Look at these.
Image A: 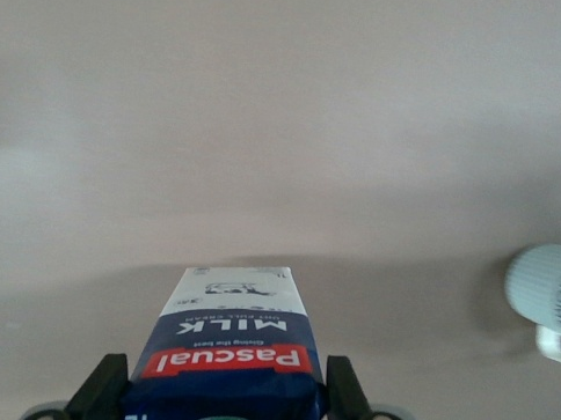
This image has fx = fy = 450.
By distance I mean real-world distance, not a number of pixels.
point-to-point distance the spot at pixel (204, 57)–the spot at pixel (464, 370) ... 38 cm.
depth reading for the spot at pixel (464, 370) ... 44 cm.
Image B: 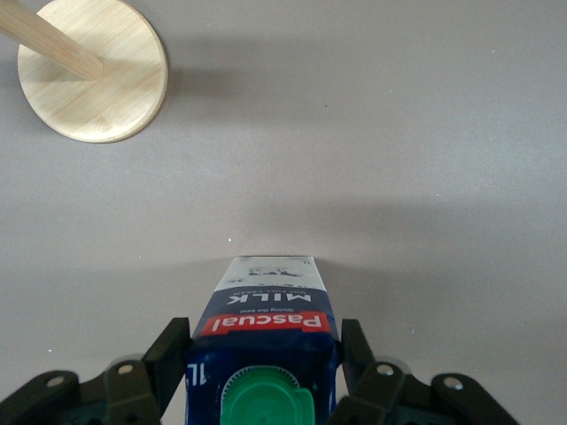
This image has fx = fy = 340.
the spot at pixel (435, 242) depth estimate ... 33 cm.
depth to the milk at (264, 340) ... 14 cm.
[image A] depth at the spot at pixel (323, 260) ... 41 cm.
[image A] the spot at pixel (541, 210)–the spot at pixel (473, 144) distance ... 9 cm.
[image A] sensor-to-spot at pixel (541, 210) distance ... 44 cm.
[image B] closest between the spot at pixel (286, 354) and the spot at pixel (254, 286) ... The spot at pixel (286, 354).
